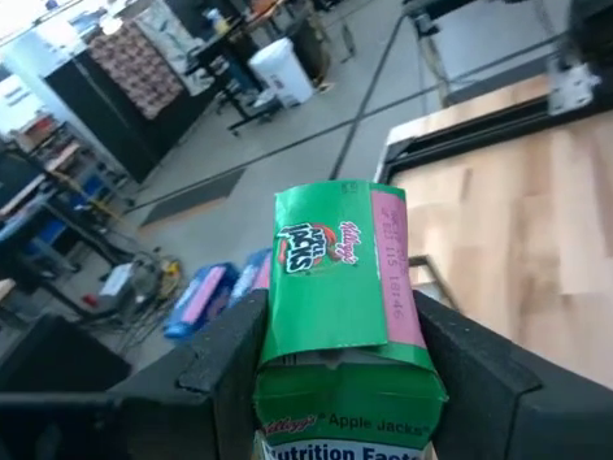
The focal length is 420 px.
Q: Looking from the camera, how much further away is the spot at <113, 147> than the green box at pixel <340, 289>? Answer in a sentence. Write none for anything that's not in the picture.
A: It's 5.08 metres farther away.
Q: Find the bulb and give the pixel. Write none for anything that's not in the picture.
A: none
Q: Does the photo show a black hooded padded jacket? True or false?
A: false
